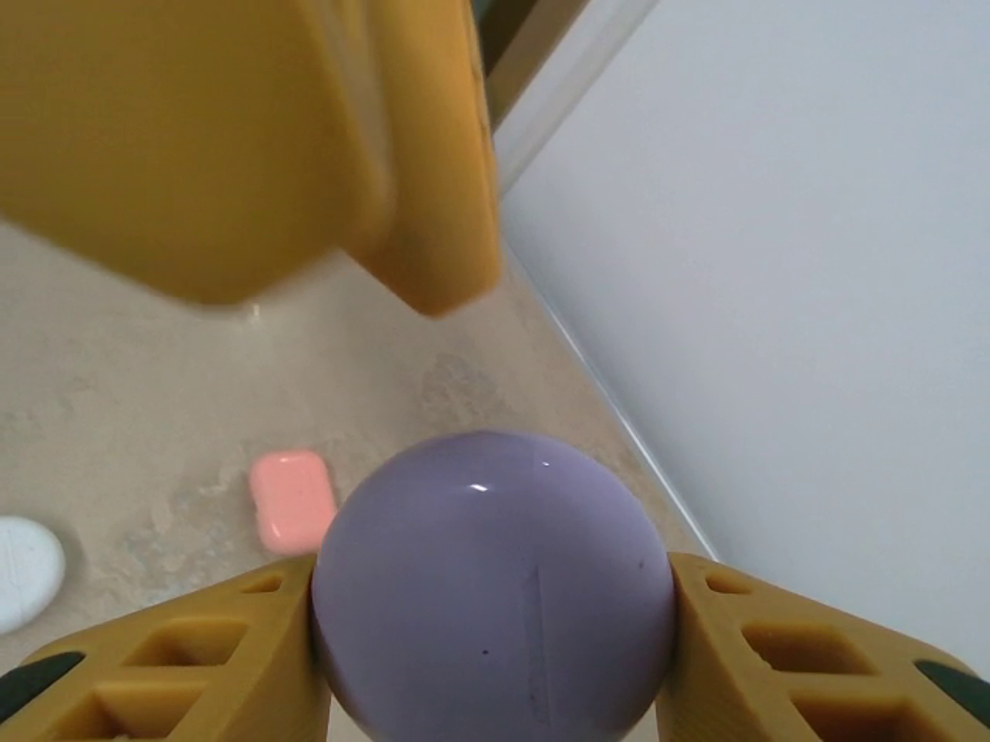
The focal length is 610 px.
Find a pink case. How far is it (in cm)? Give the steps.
Position in the image: (290, 479)
Endpoints: (257, 508), (332, 494)
Span in pixels = sqrt((332 - 257)**2 + (508 - 494)**2) = 76 px
Real span ~ 4.1 cm
Distance from the camera = focal length * real span / span in pixels = 610 * 4.1 / 76 = 32.9 cm
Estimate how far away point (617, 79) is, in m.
0.62
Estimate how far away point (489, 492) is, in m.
0.07
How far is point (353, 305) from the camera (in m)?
0.47
